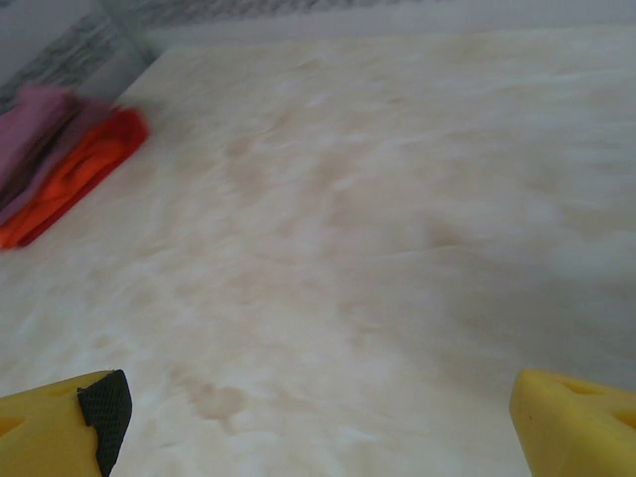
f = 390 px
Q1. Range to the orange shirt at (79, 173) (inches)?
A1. Roughly 20 in from the viewpoint.

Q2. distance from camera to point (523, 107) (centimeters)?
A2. 32 cm from the camera.

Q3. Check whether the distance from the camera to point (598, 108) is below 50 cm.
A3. Yep

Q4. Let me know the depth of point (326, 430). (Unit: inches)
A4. It's roughly 9 in from the lens.

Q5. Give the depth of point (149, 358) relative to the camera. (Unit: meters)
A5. It's 0.32 m away.

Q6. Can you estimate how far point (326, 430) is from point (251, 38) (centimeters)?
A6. I'd say 54 cm.

